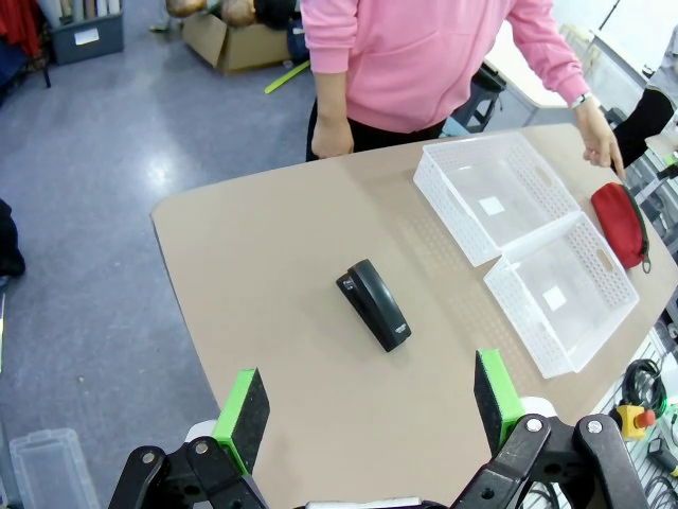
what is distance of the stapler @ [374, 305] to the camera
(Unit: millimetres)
around 466 mm

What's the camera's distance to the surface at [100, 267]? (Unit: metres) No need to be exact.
around 1.32 m

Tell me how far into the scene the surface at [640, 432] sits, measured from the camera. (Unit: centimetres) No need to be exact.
around 60 cm

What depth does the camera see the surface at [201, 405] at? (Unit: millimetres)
around 1173 mm

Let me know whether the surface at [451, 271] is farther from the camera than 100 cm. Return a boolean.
false

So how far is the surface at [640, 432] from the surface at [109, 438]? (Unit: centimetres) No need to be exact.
around 150 cm

